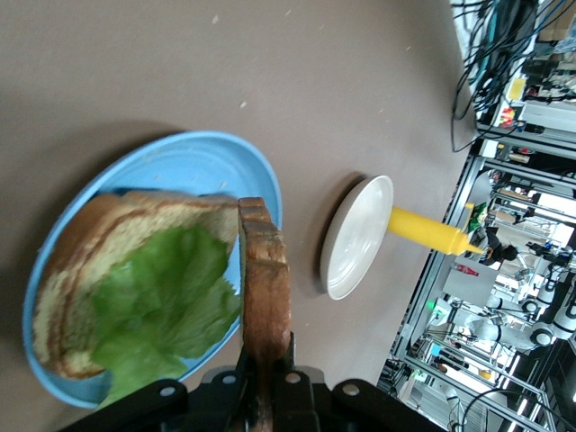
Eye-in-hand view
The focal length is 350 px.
> Give a pixel on the blue plate, and its distance along the optical axis in cm.
column 194, row 153, 23.3 cm
> Length of the straight line joining the spot at column 54, row 90 and the spot at column 46, row 256? (Unit: cm) Digits only.
8.0
> Tell me how far into the scene the spot at column 214, row 94 sits, measured from the camera. (Unit: cm) Digits only.
24.6
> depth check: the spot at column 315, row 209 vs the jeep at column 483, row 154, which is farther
no jeep visible
